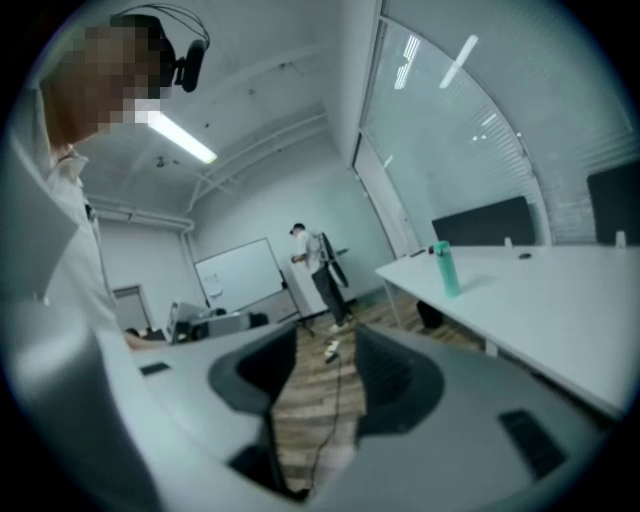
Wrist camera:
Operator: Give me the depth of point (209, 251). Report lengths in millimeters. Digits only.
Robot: 3060
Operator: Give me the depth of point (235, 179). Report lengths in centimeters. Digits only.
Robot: 291.4
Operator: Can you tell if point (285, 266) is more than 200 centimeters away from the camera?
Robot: yep
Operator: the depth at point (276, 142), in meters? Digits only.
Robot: 2.557
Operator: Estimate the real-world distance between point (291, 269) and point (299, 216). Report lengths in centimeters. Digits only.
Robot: 103.4
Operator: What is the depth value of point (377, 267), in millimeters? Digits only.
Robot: 2535
